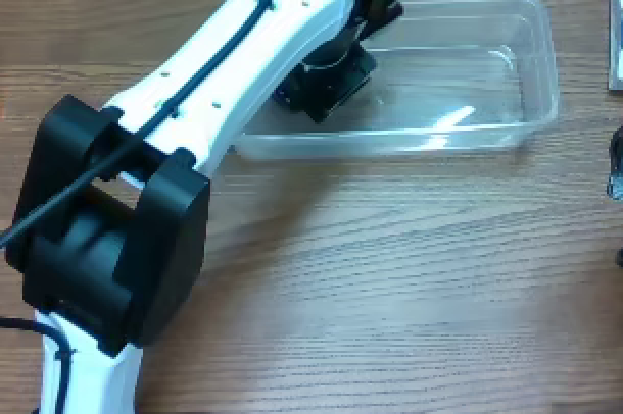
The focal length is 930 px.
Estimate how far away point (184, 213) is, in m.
0.454
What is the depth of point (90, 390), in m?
0.569
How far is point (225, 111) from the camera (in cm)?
49.9
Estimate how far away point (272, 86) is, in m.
0.554
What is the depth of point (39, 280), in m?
0.508
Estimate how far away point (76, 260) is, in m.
0.497
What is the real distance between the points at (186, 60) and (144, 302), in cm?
13.1
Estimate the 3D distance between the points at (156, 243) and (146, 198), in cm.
2.4
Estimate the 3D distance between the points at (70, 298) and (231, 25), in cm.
17.3
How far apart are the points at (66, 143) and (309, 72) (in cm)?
29.6
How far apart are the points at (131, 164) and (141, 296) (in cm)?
6.9
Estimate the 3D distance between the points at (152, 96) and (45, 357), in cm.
19.8
